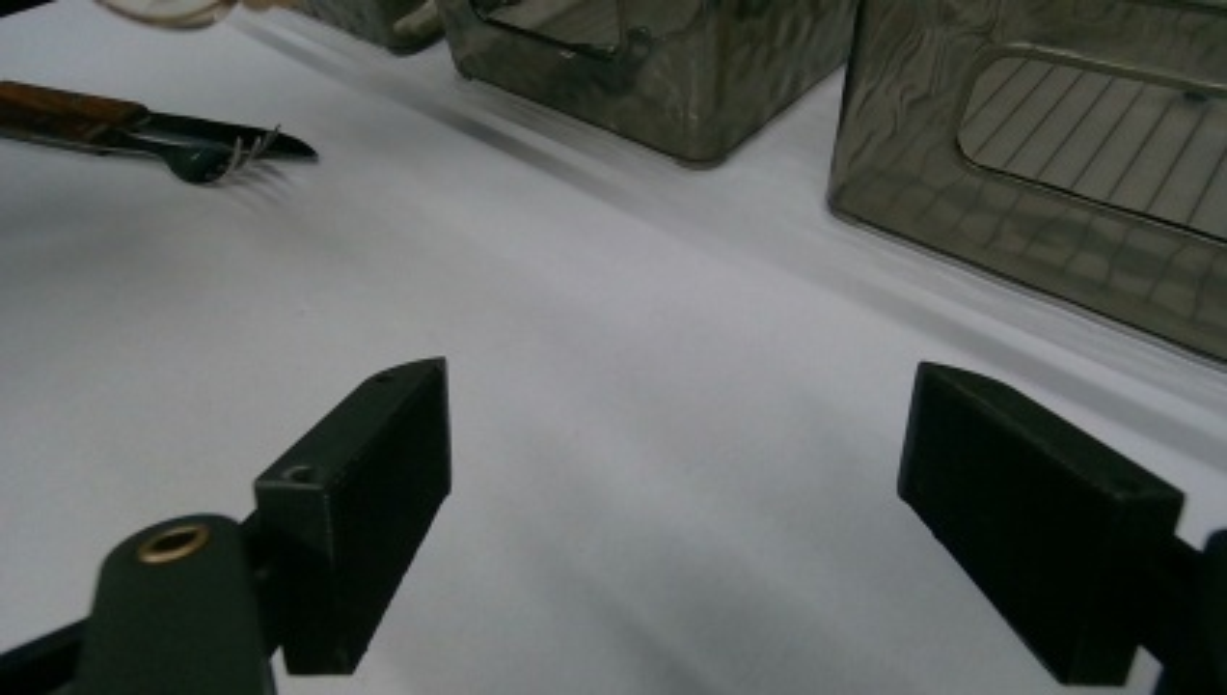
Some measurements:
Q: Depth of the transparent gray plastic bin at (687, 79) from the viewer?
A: 20.1 cm
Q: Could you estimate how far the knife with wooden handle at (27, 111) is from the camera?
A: 29.7 cm
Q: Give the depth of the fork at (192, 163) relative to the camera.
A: 25.7 cm
